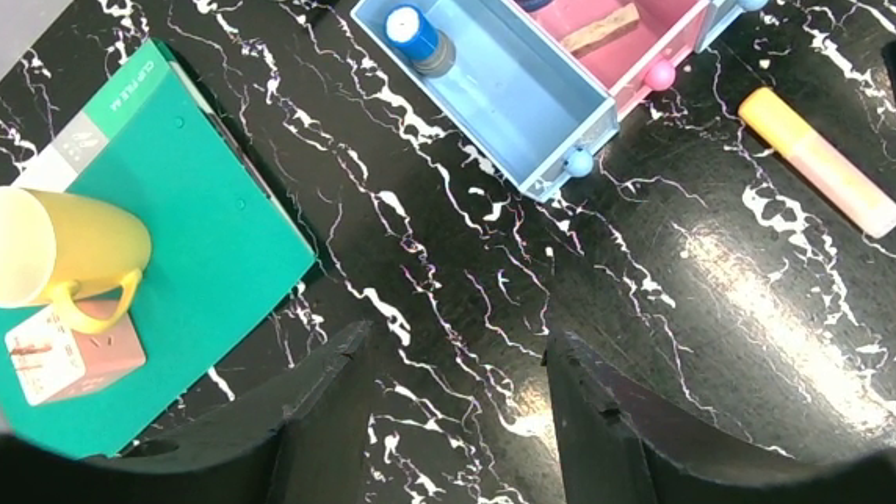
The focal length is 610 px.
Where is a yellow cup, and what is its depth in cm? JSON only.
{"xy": [39, 249], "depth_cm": 43.3}
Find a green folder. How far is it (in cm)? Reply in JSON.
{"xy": [148, 149], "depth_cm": 48.8}
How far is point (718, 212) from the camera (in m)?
0.41
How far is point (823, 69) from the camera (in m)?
0.39
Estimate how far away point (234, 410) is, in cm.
9.0
